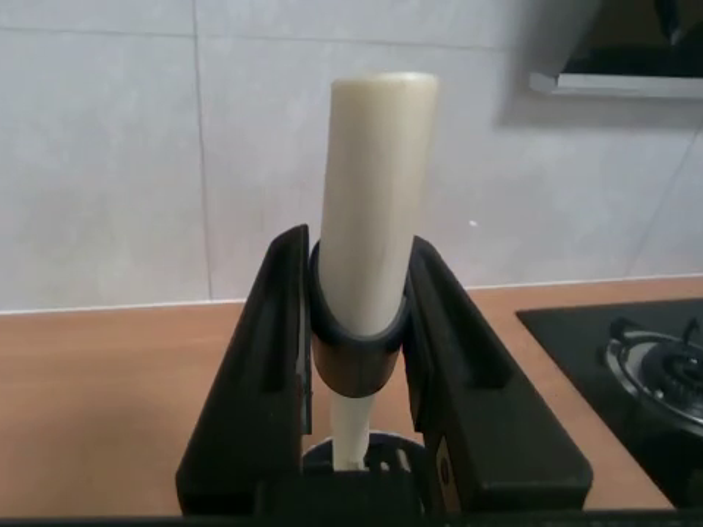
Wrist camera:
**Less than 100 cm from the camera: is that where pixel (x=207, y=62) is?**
yes

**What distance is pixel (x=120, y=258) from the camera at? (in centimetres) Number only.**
68.9

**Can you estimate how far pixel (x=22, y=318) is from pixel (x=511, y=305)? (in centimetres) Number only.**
77.5

